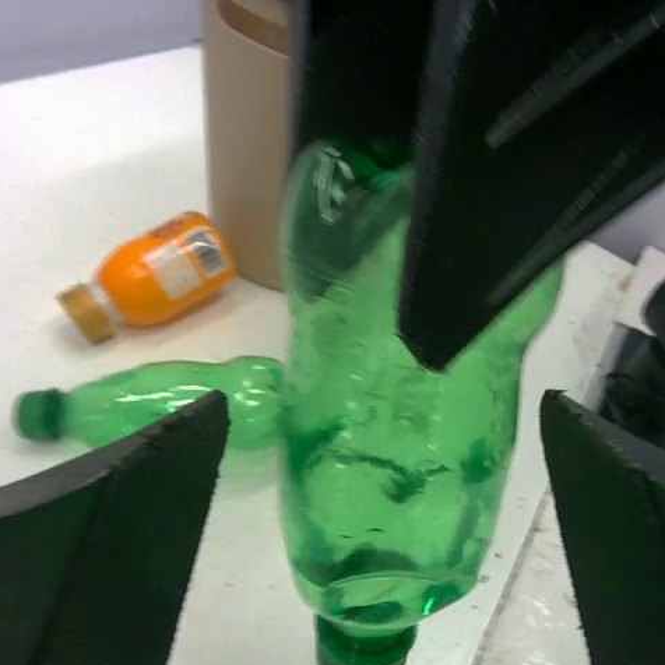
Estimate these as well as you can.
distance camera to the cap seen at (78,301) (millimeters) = 375
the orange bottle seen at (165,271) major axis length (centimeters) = 11.6
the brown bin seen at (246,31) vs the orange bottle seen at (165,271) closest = brown bin
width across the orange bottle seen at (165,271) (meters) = 0.061
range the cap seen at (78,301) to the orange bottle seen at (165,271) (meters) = 0.060
